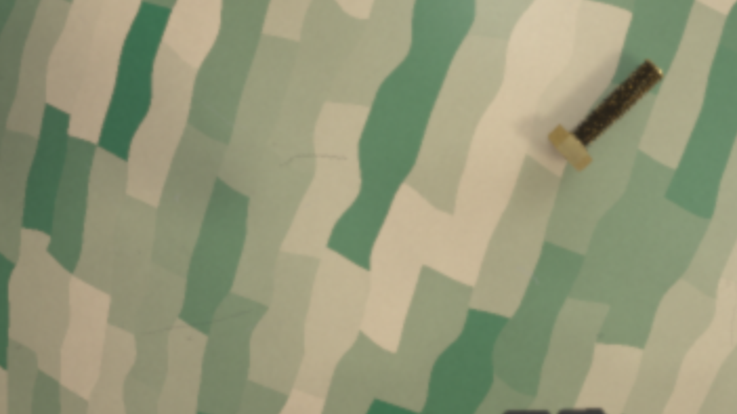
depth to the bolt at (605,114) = 16.5 cm
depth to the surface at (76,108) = 20.8 cm
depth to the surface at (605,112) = 16.4 cm
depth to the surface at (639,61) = 16.8 cm
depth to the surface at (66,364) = 23.0 cm
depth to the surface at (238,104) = 19.5 cm
